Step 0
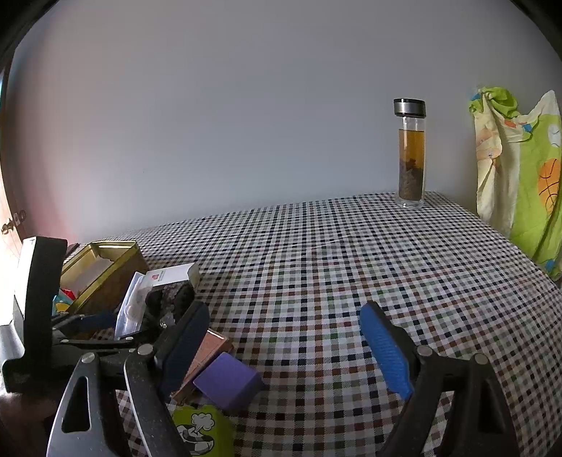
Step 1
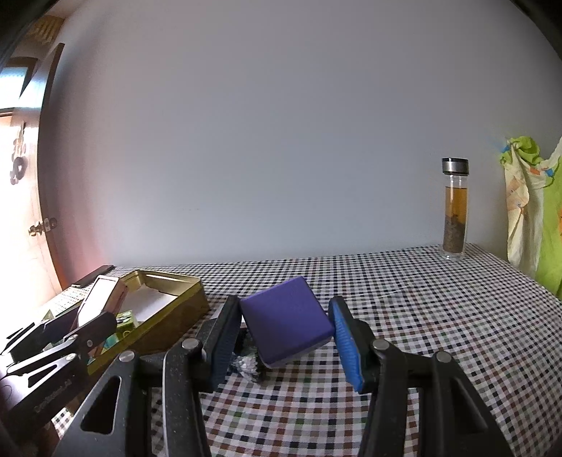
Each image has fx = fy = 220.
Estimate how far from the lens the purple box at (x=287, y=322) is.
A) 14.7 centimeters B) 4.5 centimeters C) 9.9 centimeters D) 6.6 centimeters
C
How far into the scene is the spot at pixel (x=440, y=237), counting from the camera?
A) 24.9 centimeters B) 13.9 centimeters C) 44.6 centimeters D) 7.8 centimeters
C
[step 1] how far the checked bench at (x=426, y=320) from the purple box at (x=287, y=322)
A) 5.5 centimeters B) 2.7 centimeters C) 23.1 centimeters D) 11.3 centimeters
C
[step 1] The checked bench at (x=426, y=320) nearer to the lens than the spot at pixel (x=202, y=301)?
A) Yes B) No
A
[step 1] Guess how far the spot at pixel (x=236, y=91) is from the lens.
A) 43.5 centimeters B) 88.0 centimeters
A
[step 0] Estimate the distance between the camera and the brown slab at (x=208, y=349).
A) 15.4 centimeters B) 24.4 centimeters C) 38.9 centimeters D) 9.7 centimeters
A
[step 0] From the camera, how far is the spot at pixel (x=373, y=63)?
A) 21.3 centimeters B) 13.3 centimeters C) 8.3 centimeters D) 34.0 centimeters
D
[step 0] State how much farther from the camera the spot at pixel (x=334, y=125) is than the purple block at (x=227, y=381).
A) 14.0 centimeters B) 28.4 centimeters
B
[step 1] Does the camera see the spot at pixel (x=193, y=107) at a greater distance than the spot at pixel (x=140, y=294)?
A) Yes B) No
A
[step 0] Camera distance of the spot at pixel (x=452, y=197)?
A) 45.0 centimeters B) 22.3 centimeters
A
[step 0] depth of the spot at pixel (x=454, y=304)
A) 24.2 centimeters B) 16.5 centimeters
B
